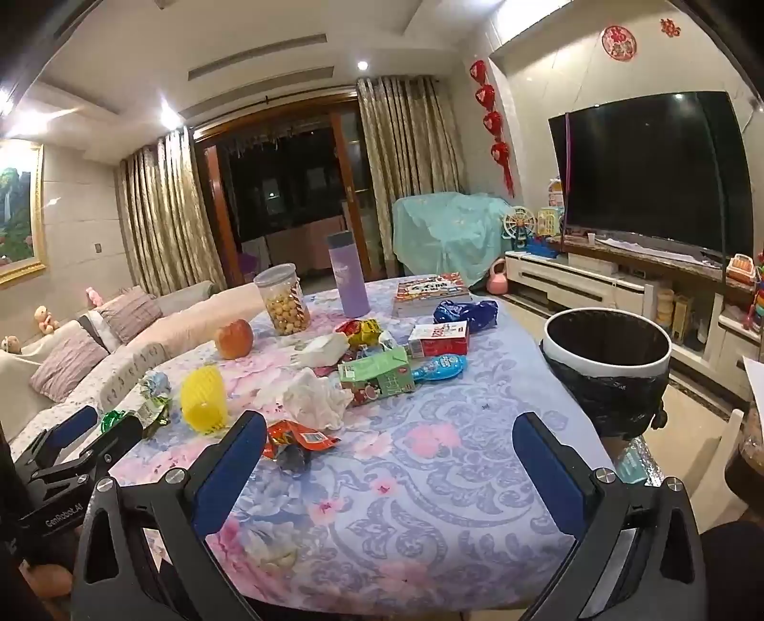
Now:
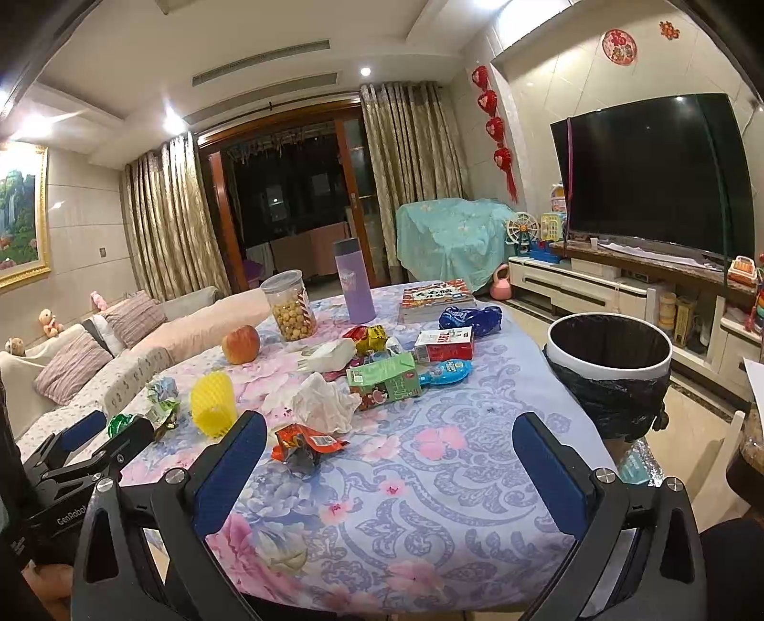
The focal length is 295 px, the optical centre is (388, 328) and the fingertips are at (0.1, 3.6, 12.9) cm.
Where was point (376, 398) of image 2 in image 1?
[369, 394]
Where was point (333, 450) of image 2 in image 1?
[324, 447]
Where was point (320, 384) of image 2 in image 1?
[311, 380]
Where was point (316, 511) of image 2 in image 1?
[306, 510]
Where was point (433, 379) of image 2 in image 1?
[427, 374]
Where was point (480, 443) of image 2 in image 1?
[474, 440]
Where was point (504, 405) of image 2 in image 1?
[499, 402]
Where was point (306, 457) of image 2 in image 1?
[296, 454]
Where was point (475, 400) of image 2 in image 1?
[469, 396]
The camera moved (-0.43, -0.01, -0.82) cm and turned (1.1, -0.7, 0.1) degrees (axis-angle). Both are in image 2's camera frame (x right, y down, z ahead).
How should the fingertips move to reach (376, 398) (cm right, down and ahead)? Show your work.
In image 1: (369, 394)
Lens distortion: small
With the camera's turn undone = (369, 394) rotated by (-1.1, 0.7, -0.1) degrees = (373, 400)
Shift in x = 373 - 376 = -3 px, too small to triangulate
Depth by eye ≈ 36.1 cm
Right of the camera ≈ -1.4 cm
Down from the camera ≈ 8.7 cm
From the fingertips = (right, down, depth) - fingertips = (-1.4, 8.7, 36.1) - (0.1, 3.6, 12.9) = (-1.5, 5.1, 23.2) cm
Between the fingers? no
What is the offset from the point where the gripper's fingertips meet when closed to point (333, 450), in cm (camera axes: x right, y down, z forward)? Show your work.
In image 1: (324, 447)
Lens distortion: small
With the camera's turn undone = (324, 447) rotated by (-1.1, 0.7, -0.1) degrees = (327, 453)
Shift in x = 327 - 333 = -6 px, too small to triangulate
Depth by eye ≈ 28.2 cm
Right of the camera ≈ -5.6 cm
Down from the camera ≈ 12.6 cm
From the fingertips = (right, down, depth) - fingertips = (-5.6, 12.6, 28.2) - (0.1, 3.6, 12.9) = (-5.7, 9.0, 15.3) cm
Between the fingers? no
